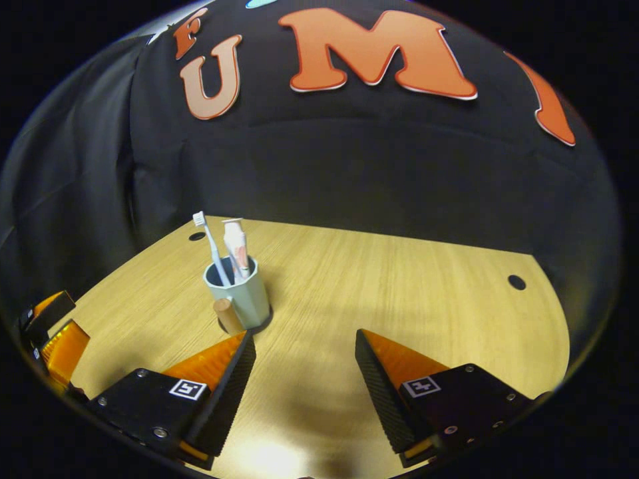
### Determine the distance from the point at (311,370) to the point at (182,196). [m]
0.773

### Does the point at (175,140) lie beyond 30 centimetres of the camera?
yes

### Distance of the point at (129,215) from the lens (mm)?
553

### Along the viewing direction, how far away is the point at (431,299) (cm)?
37.6

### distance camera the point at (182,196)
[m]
0.674

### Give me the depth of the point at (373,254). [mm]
506

